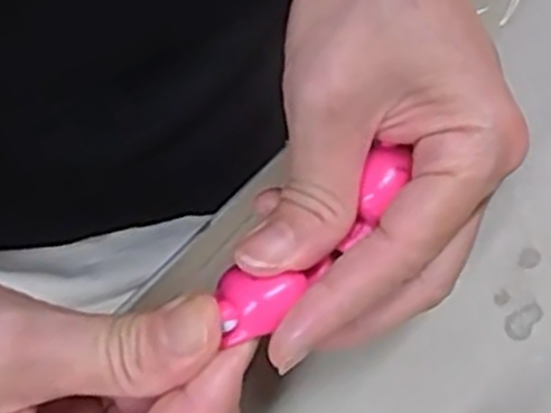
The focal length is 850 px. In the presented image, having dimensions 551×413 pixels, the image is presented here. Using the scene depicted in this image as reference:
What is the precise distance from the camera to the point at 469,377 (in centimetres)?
26.5

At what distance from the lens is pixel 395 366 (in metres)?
0.270

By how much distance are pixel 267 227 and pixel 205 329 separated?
0.029 m

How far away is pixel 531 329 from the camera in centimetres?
26.5

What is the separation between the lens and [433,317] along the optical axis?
0.885 ft

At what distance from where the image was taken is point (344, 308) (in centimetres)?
21.1

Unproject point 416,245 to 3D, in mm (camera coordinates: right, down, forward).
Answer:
(35, 10, 209)

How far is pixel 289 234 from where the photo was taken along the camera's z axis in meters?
0.221

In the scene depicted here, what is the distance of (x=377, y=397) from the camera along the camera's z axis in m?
0.270

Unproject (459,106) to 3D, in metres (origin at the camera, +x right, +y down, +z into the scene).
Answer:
(0.047, -0.025, 0.211)

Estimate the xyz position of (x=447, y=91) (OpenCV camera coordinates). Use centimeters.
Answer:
(4.4, -2.9, 21.1)

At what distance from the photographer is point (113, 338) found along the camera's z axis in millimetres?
222

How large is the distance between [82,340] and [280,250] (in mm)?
51

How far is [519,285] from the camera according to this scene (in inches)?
10.57
